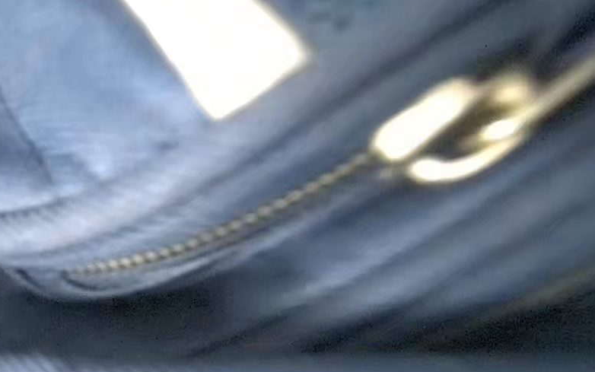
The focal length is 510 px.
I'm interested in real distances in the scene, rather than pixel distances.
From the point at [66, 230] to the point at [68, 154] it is 0.9 centimeters.
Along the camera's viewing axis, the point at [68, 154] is 5.8 centimeters out.
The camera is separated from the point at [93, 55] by 5.9 centimeters.
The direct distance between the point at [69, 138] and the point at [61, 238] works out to 1.2 centimeters.
